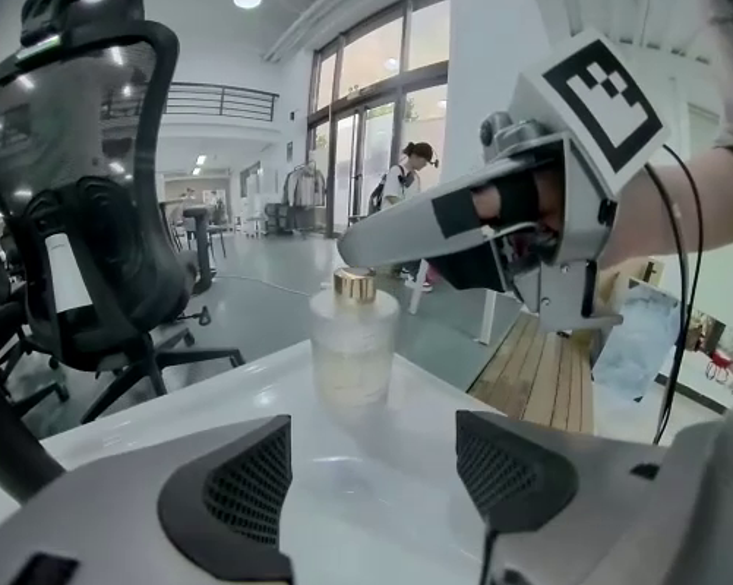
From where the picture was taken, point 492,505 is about 40 mm away.
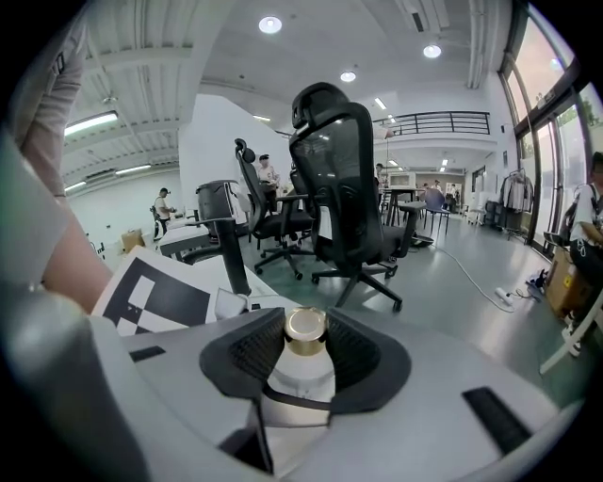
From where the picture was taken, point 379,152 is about 4280 mm away.
